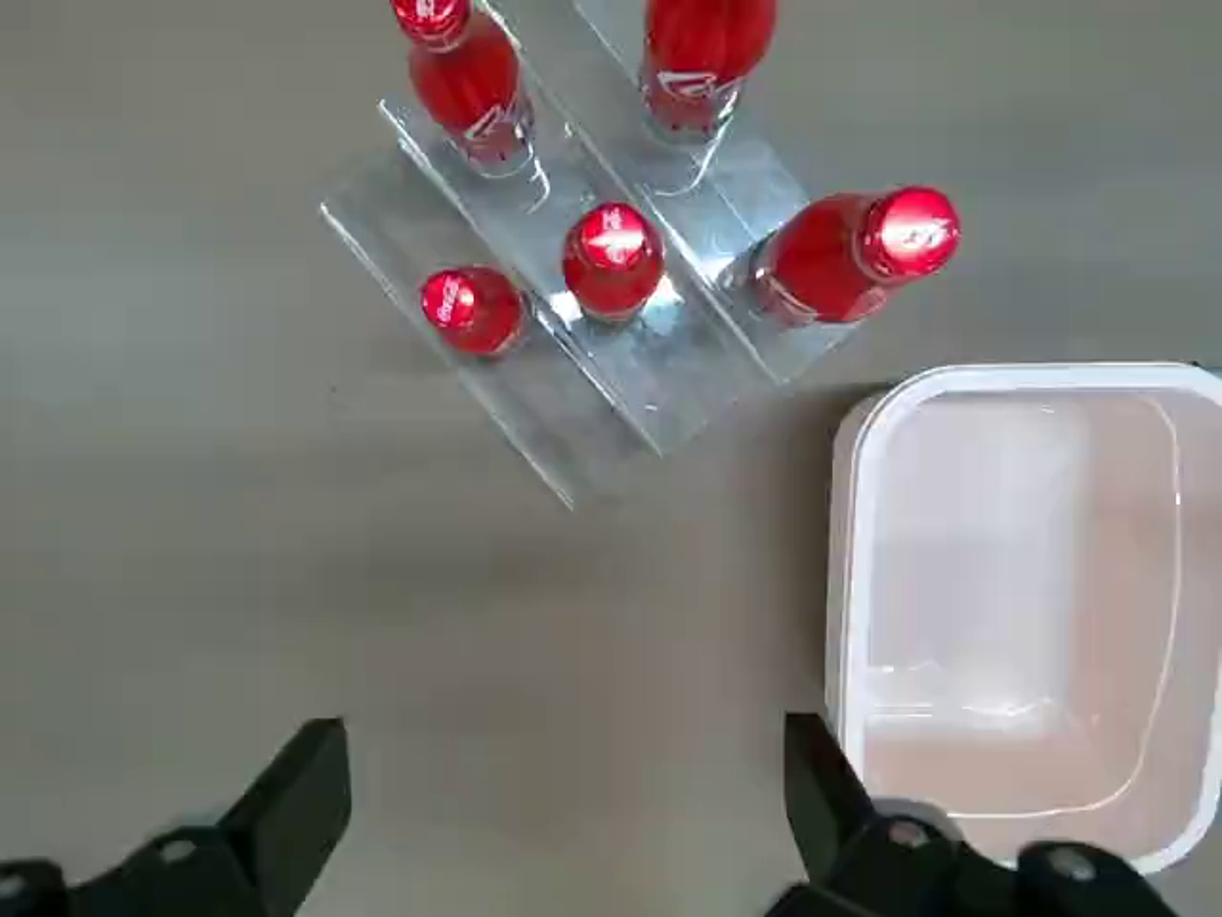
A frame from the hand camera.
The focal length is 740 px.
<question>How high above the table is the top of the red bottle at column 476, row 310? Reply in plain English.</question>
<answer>It reaches 20.8 cm.</answer>
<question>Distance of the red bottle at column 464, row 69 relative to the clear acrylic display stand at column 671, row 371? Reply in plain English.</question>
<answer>Around 26.1 cm, point to point.</answer>
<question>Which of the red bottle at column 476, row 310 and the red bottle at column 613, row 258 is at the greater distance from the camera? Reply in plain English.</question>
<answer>The red bottle at column 476, row 310 is the farther one.</answer>
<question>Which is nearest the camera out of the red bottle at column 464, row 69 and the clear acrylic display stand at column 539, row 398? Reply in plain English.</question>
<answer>The red bottle is closer to the camera.</answer>
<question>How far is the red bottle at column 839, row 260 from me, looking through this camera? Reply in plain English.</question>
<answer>Around 25.8 cm.</answer>
